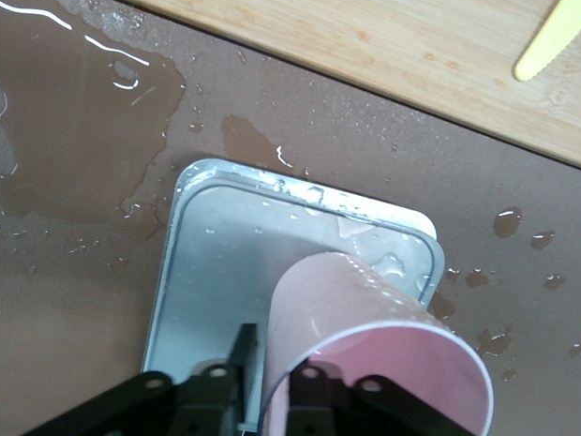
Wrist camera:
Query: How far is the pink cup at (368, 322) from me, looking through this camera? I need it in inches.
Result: 4.4
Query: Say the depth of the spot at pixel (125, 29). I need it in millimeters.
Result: 181
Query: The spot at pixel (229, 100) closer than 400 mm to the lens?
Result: yes
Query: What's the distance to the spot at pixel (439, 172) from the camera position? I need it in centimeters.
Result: 21.5
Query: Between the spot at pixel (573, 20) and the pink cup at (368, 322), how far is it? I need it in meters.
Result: 0.191
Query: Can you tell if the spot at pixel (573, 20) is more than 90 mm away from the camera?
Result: yes
